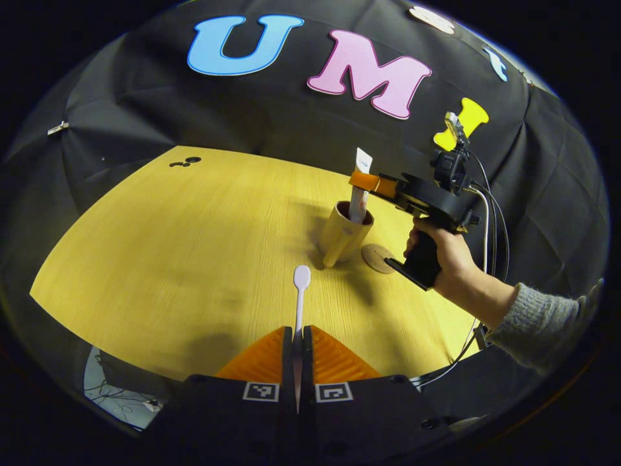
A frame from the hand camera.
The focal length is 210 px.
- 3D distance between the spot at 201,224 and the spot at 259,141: 17.2 inches
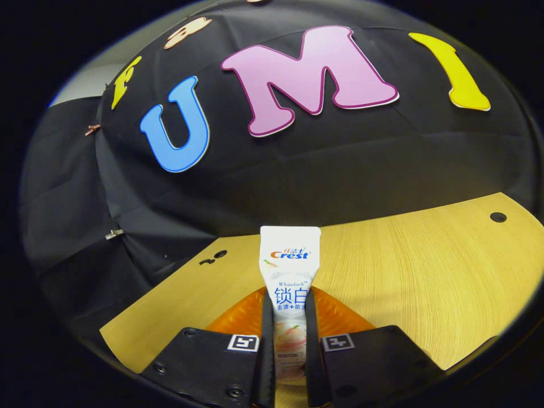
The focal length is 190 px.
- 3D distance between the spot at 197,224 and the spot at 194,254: 6.6 inches
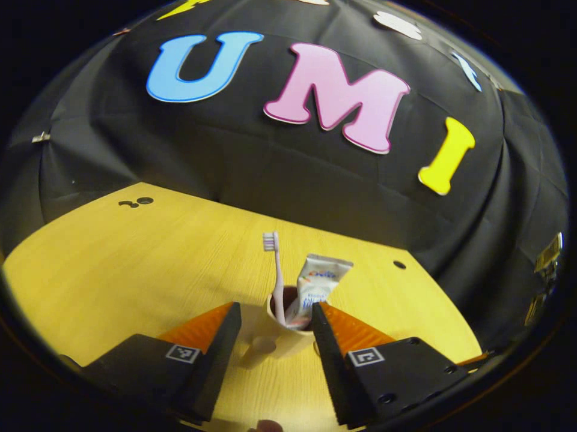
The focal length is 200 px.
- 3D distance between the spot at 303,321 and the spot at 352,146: 18.8 inches
